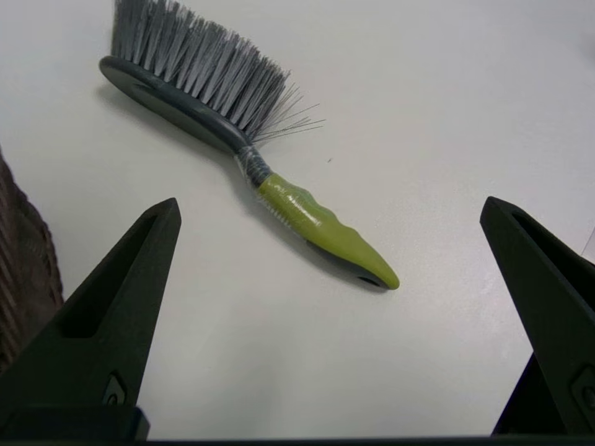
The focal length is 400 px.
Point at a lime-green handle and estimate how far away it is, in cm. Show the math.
Pixel: (337, 240)
Edge pixels: (264, 180), (394, 289)
Size in pixels = sqrt((394 - 264)**2 + (289 - 180)**2) = 170 px
Real size ~ 11.6 cm
Distance from the camera = focal length * real size / size in pixels = 400 * 11.6 / 170 = 27.3 cm
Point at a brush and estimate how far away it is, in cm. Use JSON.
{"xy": [183, 64], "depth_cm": 29.0}
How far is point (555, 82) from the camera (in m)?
0.332
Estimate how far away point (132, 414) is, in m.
0.060
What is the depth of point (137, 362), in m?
0.086
